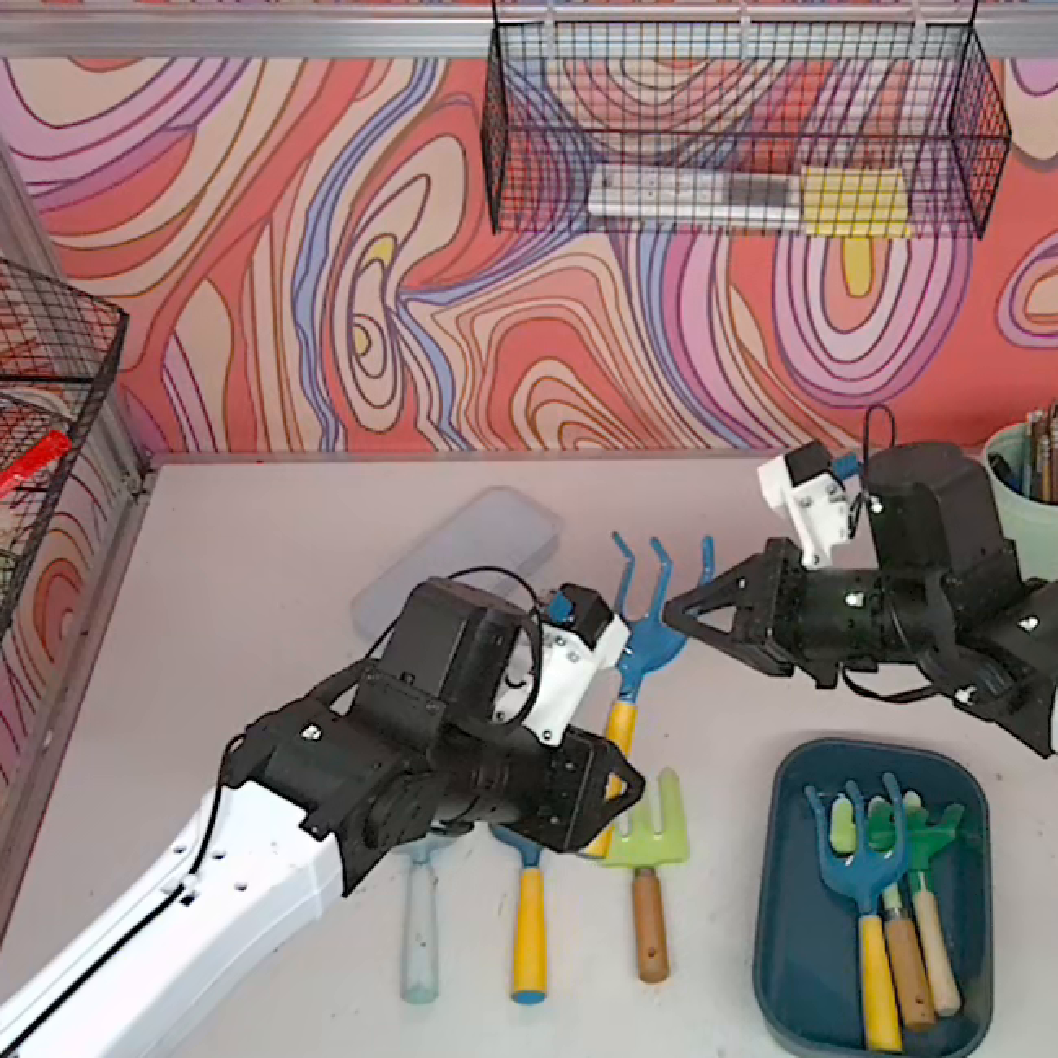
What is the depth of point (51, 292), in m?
0.853
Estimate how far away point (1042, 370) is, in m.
1.196
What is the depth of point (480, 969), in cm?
89.1
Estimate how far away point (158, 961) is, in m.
0.465
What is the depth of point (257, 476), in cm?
125.5
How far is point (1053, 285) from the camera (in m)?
1.124
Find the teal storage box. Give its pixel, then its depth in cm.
(808, 969), 86.9 cm
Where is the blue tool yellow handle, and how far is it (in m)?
(865, 874), 0.926 m
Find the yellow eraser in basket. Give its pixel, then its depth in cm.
(876, 191), 92.7 cm
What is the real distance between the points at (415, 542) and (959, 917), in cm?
59.3
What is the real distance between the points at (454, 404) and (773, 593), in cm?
62.7
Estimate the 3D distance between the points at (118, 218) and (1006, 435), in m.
0.802
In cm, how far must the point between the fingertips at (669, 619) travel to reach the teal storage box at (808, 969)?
29.2
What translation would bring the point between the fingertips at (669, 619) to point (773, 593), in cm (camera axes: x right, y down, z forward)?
5.8, -1.9, -9.3
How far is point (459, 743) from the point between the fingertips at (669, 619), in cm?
19.4
